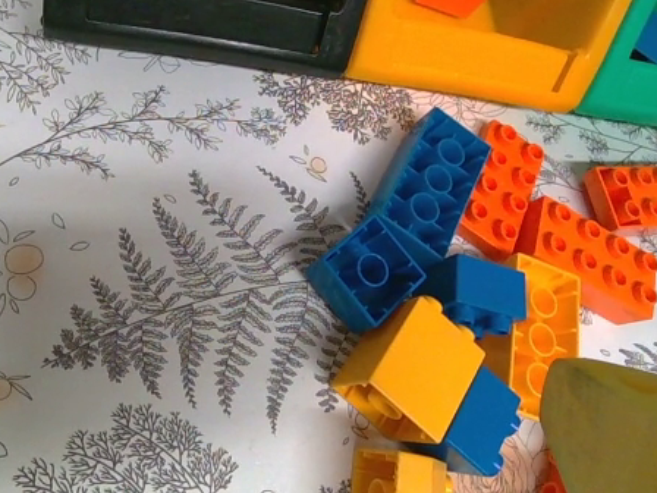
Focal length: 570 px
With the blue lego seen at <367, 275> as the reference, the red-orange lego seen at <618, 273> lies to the right in the picture.
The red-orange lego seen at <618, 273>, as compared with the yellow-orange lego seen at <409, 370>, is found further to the right in the image.
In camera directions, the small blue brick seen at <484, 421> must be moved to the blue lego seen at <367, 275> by 3 cm to the left, 5 cm up and 3 cm forward.
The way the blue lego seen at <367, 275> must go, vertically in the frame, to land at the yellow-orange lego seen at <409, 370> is down.
